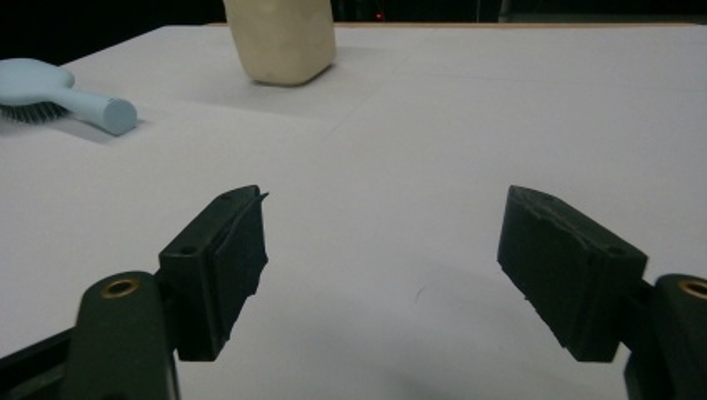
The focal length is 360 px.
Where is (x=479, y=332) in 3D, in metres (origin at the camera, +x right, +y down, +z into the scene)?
(0.048, 0.051, 0.138)

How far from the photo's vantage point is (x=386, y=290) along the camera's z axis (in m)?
0.16

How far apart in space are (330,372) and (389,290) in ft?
0.14

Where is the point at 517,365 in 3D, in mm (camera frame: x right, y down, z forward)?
(58, 59, 127)

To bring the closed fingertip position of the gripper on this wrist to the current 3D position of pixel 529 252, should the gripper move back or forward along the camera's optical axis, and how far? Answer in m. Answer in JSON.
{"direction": "back", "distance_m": 0.026}

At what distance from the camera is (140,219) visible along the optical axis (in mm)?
218

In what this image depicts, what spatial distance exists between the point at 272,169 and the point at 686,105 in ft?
0.93

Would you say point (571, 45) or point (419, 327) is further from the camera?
point (571, 45)

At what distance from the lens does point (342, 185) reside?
22.0cm

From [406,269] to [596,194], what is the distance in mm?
112

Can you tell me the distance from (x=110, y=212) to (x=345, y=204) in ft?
0.49

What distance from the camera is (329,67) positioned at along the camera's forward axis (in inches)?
15.14

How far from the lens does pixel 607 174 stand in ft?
0.66

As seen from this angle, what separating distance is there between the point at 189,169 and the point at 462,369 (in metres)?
0.22

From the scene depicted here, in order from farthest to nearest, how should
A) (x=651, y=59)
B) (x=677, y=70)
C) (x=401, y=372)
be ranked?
(x=651, y=59) → (x=677, y=70) → (x=401, y=372)

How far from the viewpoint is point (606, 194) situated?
188 millimetres

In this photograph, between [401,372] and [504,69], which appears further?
[504,69]

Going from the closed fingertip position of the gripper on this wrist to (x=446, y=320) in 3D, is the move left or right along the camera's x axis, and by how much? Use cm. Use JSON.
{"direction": "right", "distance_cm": 2.8}

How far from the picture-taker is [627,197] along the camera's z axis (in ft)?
0.60

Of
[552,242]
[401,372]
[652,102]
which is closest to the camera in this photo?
[552,242]

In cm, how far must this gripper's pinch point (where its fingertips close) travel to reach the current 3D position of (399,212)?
8.4

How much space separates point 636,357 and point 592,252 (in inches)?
0.79

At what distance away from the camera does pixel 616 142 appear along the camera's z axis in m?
0.22

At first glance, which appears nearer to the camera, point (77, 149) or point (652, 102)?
point (652, 102)

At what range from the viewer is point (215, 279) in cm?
7.0

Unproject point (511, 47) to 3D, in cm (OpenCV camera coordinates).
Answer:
(16.2, -15.6, 36.8)

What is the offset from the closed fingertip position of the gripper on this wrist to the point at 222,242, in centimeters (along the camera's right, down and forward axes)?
(-3.6, 0.2, -3.8)
